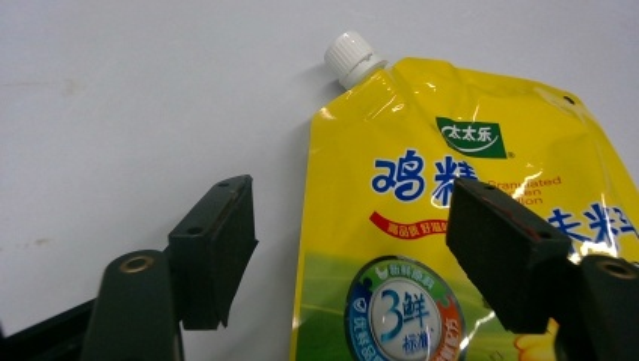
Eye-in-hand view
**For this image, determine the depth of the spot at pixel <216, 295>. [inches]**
2.7

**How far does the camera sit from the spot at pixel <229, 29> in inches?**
6.7

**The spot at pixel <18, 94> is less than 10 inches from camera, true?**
yes

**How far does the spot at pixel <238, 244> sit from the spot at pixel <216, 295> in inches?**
0.7

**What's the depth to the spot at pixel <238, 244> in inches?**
3.3

